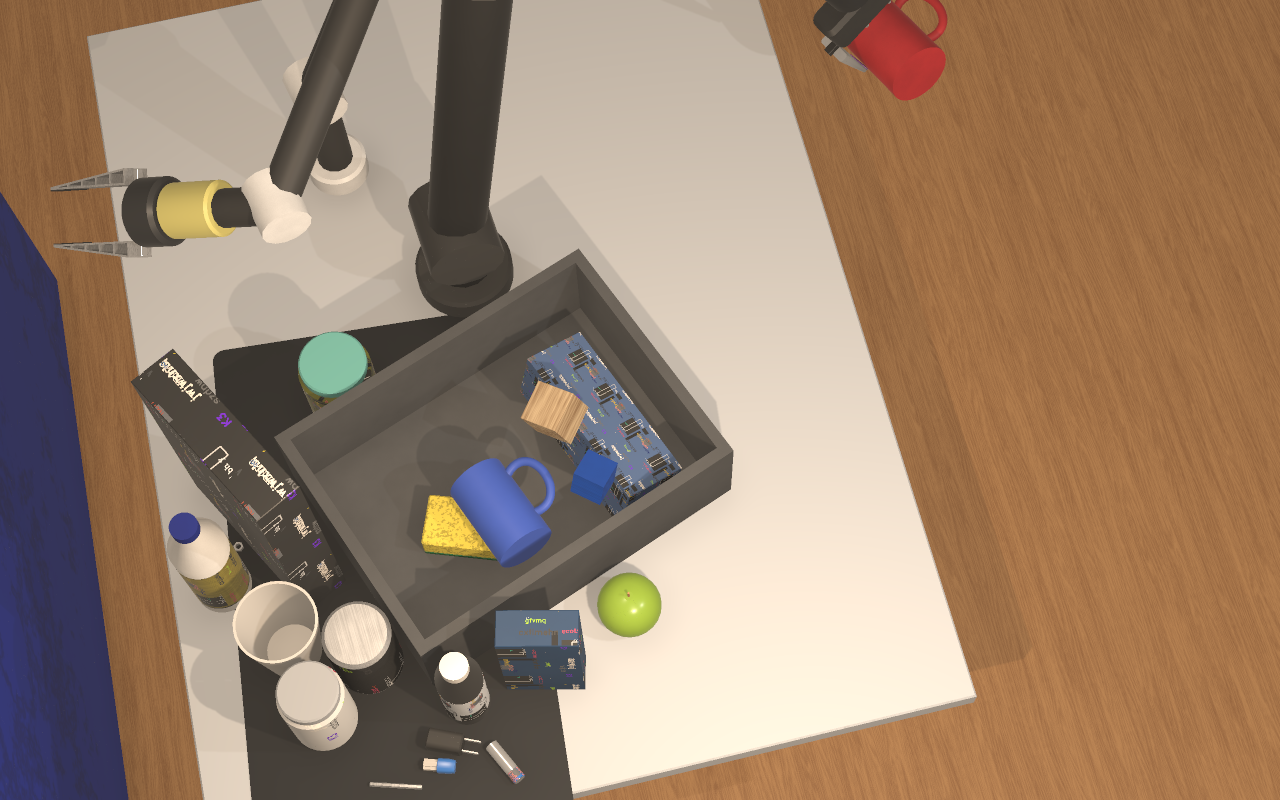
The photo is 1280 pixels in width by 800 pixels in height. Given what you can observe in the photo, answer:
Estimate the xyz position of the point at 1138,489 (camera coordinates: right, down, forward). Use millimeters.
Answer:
(726, 130, 2904)

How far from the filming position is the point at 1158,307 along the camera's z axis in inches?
118.79

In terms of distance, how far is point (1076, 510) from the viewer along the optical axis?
2893mm

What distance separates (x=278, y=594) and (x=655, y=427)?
0.47 meters

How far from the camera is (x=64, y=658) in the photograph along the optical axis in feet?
8.42

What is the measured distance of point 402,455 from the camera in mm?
2284

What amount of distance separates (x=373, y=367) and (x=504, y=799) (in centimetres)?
50.5

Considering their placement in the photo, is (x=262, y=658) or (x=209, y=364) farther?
(x=209, y=364)

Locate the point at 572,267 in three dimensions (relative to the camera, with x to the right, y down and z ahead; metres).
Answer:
(-0.076, -0.150, 2.251)

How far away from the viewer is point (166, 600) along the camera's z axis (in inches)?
112.73

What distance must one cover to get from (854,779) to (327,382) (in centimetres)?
100.1

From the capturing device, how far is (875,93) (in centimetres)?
317.3

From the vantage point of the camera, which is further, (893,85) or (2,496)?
(2,496)

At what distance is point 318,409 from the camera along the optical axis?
2.24 metres

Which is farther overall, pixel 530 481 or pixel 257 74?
pixel 257 74

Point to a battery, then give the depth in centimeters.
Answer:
[505,762], 213.1 centimeters

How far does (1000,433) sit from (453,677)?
1185 millimetres

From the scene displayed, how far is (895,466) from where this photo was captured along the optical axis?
227.2 cm
